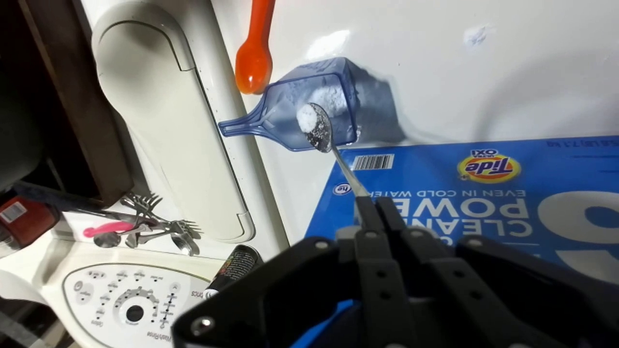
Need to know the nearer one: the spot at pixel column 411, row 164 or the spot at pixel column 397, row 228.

The spot at pixel column 397, row 228

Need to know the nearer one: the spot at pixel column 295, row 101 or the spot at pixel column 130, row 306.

The spot at pixel column 295, row 101

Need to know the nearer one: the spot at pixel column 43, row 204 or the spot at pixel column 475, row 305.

The spot at pixel column 475, row 305

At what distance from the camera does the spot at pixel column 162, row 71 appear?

38.4 cm

